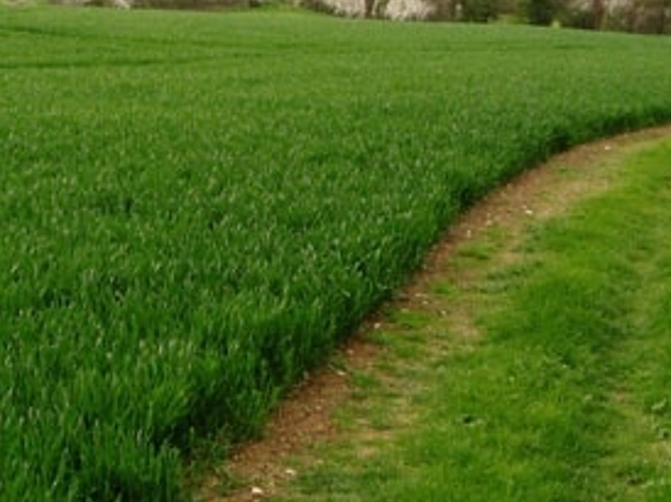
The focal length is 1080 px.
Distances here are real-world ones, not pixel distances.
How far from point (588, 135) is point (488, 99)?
6.98 ft

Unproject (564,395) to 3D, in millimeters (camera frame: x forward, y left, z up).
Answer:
(7369, -1542, -962)

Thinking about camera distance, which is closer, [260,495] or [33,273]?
[260,495]

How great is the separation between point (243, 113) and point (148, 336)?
1082 cm

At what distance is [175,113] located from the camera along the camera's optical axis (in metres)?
16.8

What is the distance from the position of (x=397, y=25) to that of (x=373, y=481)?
46728 millimetres

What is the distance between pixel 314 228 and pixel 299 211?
24.4 inches

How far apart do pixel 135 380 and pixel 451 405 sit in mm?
2174

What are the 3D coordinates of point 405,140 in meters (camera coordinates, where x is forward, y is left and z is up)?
(15.07, -0.98, 1.55)

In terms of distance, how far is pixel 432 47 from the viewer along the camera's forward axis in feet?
123

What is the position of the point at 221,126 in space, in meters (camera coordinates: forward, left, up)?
(15.74, 1.67, 1.84)

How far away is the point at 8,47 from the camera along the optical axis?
29.9m

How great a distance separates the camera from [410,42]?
129 feet

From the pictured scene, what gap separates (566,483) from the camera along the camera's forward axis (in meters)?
6.14

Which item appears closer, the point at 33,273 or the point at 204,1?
the point at 33,273

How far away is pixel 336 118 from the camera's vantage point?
16.8 metres

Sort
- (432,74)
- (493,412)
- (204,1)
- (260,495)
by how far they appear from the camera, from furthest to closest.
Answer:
(204,1)
(432,74)
(493,412)
(260,495)

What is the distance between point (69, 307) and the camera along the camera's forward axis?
717cm

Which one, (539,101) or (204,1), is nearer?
(539,101)

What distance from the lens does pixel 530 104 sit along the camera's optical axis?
786 inches

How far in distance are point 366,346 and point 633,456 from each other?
236 centimetres

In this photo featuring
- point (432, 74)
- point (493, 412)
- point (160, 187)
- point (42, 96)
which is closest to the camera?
point (493, 412)

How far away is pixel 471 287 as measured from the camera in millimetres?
10041
